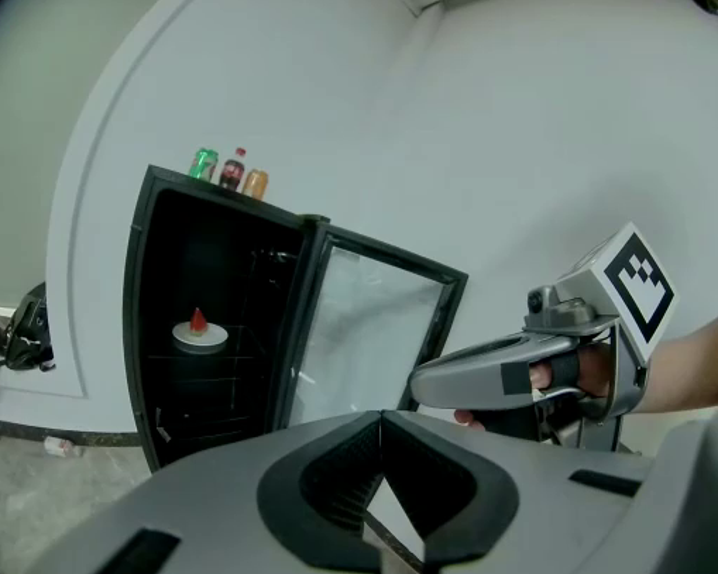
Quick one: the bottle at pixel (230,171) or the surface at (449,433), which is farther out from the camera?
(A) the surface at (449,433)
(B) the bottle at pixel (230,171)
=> B
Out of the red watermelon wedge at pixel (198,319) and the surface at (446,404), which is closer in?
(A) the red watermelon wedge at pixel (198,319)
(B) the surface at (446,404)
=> B
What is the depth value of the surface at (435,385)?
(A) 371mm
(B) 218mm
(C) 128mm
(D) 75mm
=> C
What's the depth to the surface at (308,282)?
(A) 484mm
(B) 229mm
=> A
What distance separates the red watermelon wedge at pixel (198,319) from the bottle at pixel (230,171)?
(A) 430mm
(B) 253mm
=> A
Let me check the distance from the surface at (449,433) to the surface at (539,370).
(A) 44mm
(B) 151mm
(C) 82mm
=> C
